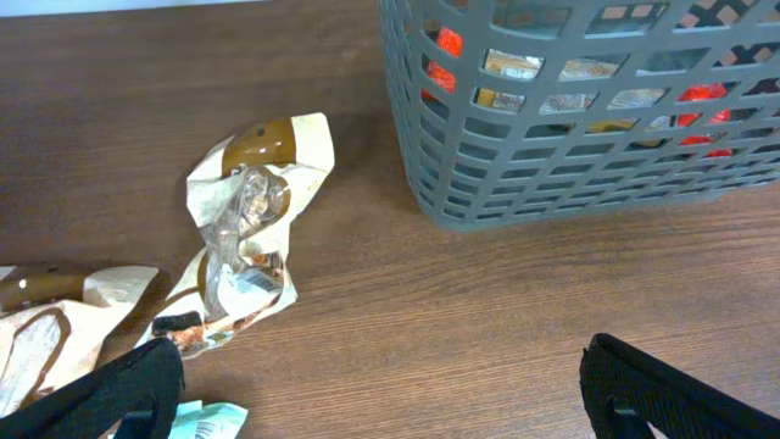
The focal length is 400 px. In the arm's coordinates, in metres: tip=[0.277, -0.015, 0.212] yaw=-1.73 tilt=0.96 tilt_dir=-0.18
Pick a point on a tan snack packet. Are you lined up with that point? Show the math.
Tan snack packet: pixel (261, 172)
Spot straight below the gripper: (379, 412)
Gap right in the picture ≈ -0.099 m
Gap up in the picture ≈ 0.170 m
Picture right, in the arm's axes = (cos(yaw), sin(yaw)) = (cos(-1.73), sin(-1.73)) = (-0.159, -0.987)
Picture up, in the arm's axes = (-sin(yaw), cos(yaw)) = (0.987, -0.159)
Move = gap right × picture right + gap up × picture up = -0.099 × (-0.159, -0.987) + 0.170 × (0.987, -0.159) = (0.184, 0.071) m
Target = tip + move = (0.277, -0.015) + (0.184, 0.071) = (0.461, 0.056) m
Distance to move = √(0.184² + 0.071²) = 0.197 m
Lined up (within 0.02 m)? 0.197 ≥ 0.02, so no
